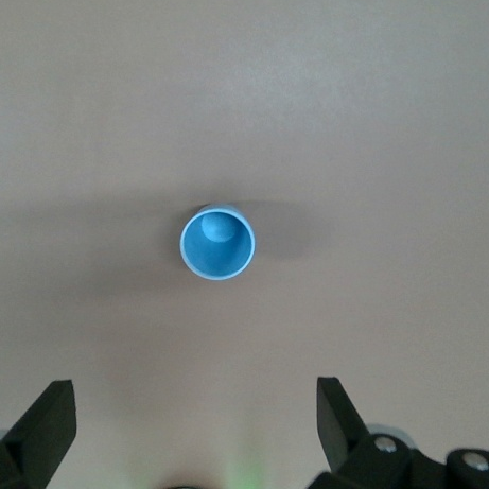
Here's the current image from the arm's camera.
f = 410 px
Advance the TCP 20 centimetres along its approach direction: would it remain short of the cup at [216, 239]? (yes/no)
yes

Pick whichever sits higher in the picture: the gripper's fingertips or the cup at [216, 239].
the cup at [216, 239]

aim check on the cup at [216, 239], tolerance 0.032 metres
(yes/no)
yes

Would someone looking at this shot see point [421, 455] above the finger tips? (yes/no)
no

